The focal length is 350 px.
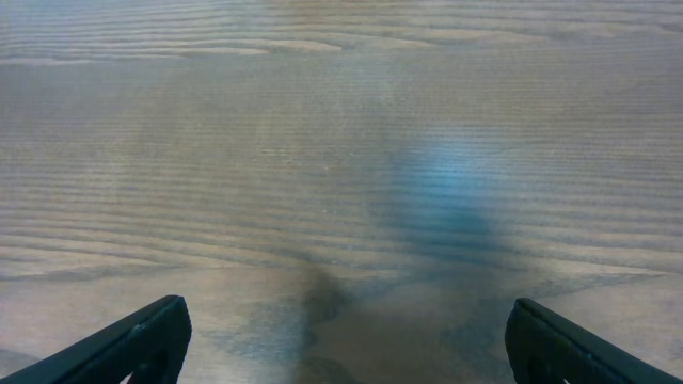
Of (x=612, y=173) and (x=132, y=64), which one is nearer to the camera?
(x=612, y=173)

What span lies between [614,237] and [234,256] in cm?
20.9

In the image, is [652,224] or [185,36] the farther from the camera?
[185,36]

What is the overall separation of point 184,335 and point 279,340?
0.293ft

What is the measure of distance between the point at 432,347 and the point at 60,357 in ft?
0.49

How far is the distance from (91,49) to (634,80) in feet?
1.45

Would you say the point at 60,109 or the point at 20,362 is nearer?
the point at 20,362

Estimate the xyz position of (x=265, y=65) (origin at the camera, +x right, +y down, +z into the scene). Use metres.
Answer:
(-0.064, -0.103, 0.280)

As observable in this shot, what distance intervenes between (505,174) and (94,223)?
0.26 meters

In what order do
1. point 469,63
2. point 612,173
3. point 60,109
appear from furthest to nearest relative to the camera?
point 60,109 > point 469,63 > point 612,173

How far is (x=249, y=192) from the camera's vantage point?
8.72 inches

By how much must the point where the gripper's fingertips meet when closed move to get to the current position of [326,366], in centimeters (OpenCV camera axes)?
(-0.8, 5.1, 7.2)

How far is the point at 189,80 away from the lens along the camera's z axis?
28.0 centimetres

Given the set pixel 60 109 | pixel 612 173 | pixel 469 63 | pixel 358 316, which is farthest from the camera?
pixel 60 109

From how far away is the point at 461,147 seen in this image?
8.71 inches

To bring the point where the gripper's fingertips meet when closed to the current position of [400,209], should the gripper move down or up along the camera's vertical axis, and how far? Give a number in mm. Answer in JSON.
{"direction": "up", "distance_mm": 24}

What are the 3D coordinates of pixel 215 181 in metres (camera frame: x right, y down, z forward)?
(-0.085, -0.007, 0.228)

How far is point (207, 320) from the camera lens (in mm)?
185

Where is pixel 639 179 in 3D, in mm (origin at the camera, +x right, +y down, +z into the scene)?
(170, -8, 198)

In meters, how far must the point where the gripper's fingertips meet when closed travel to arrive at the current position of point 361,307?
0.09

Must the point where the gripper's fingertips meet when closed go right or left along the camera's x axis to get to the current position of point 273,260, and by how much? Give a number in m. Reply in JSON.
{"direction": "left", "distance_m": 0.039}

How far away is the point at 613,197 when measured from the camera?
0.636ft

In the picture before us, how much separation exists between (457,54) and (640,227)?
164mm

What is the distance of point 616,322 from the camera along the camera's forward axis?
0.16 meters

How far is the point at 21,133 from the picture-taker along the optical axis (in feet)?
0.89

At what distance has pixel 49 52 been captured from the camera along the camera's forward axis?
12.62 inches

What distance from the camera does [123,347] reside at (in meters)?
0.07
